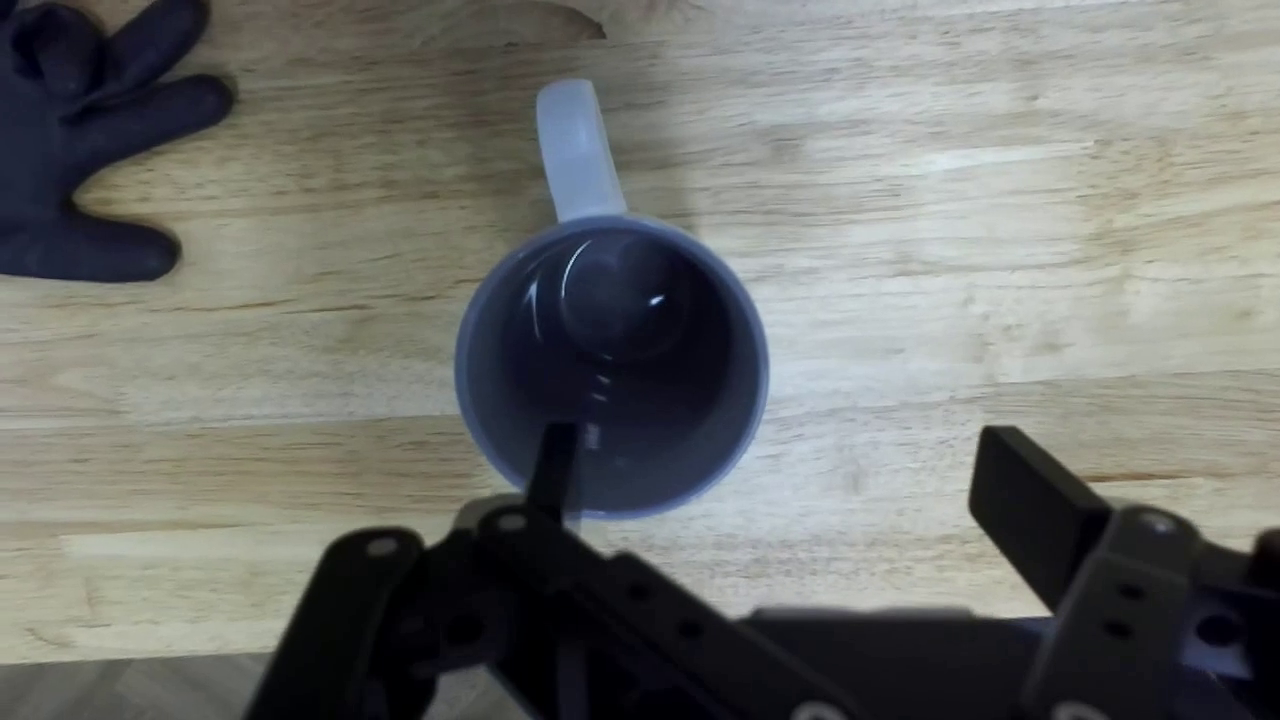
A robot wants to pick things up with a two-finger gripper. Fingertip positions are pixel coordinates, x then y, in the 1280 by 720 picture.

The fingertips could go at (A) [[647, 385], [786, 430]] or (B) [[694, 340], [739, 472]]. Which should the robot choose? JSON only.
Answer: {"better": "A", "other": "slips"}

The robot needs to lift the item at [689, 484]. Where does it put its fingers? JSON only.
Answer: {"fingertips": [[455, 314], [754, 254]]}

